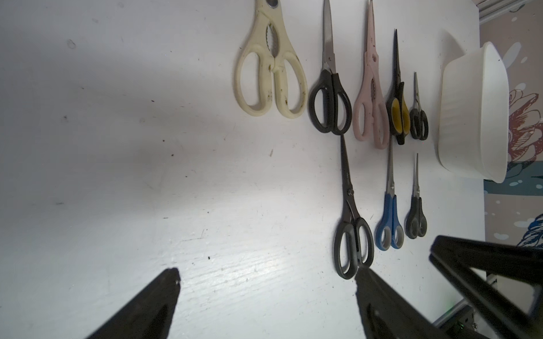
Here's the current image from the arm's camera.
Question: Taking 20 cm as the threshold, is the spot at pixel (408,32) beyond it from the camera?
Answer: yes

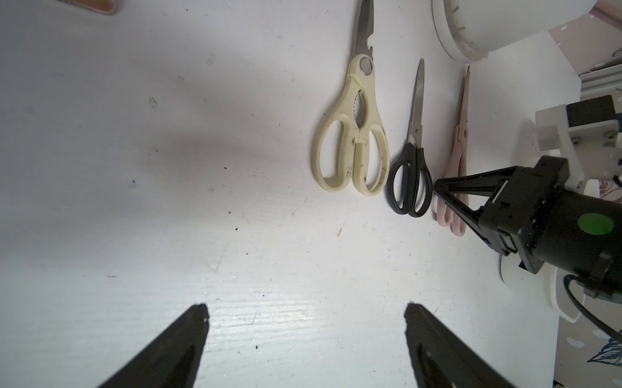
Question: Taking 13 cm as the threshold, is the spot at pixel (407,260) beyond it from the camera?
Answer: yes

